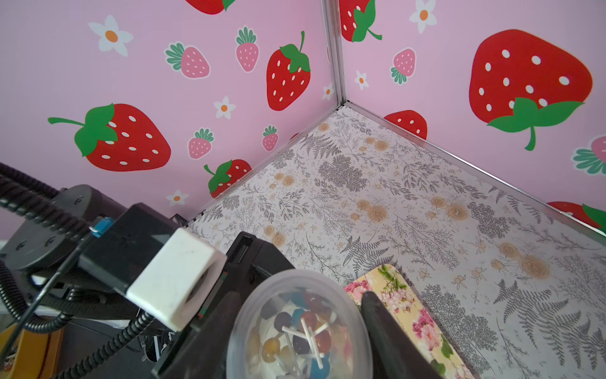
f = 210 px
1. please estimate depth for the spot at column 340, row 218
56.0 centimetres or so.
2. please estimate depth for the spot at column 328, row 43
70.2 centimetres or so.
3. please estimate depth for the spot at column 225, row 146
69.2 centimetres or so.
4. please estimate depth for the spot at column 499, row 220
45.8 centimetres or so.
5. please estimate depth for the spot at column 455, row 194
51.4 centimetres or so.
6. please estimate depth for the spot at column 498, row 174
51.2 centimetres or so.
